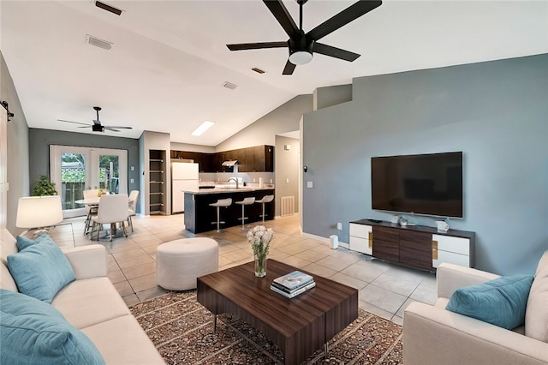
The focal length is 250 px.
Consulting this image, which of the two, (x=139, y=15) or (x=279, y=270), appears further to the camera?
(x=139, y=15)

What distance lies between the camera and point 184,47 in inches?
159

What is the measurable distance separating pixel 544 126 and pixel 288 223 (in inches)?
204

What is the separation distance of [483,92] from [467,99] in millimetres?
171

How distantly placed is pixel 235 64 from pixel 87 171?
6.35 m

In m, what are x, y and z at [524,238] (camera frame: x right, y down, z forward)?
(3.06, 0.68, 3.00)

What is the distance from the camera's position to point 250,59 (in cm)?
428

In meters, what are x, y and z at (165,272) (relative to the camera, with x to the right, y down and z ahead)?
(-1.24, 1.02, 2.80)

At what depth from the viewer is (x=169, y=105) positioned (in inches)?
245

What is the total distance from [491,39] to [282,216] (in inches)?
236

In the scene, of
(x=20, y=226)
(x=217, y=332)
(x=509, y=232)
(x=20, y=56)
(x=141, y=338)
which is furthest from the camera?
(x=20, y=56)

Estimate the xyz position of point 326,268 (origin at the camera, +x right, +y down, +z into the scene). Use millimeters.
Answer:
(768, 1254, 3576)

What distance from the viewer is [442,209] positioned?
345 cm

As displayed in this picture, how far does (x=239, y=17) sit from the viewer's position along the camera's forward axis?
9.78 ft

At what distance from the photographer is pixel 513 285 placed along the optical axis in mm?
1344

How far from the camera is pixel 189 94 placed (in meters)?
5.78

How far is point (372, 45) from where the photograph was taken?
325 centimetres

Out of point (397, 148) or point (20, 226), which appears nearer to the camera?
point (20, 226)

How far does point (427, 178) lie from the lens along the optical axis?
357 centimetres

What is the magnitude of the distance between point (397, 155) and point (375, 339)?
9.21ft

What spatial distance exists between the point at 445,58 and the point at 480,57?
38 centimetres

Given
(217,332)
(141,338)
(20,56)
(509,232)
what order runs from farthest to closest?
(20,56), (509,232), (217,332), (141,338)

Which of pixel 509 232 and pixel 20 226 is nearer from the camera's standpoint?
pixel 20 226
